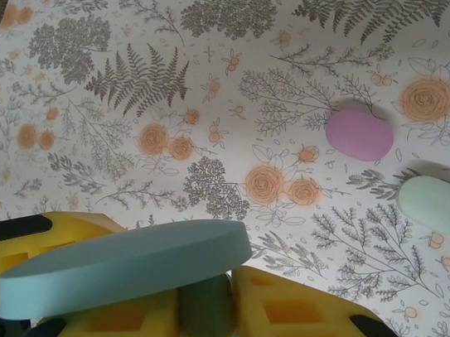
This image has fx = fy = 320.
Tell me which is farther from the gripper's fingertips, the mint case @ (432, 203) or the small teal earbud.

The mint case.

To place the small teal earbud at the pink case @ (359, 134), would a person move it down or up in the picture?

Up.

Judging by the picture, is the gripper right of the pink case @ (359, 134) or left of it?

Left.

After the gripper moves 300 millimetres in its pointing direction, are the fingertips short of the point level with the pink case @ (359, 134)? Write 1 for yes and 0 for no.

0

